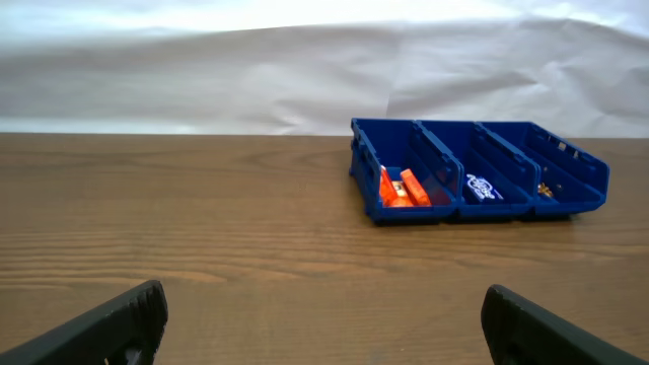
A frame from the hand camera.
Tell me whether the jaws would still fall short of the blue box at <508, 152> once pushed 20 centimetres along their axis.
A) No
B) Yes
B
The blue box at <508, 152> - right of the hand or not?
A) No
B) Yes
B
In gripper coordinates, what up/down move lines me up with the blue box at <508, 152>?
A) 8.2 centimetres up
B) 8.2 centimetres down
B
